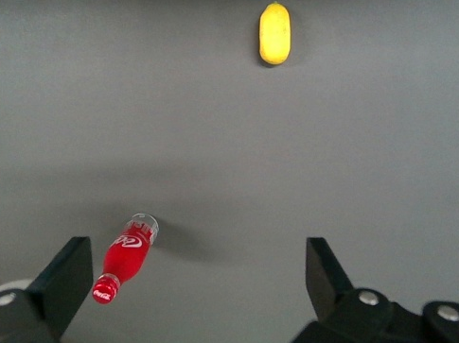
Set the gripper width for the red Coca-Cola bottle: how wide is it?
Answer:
49 mm
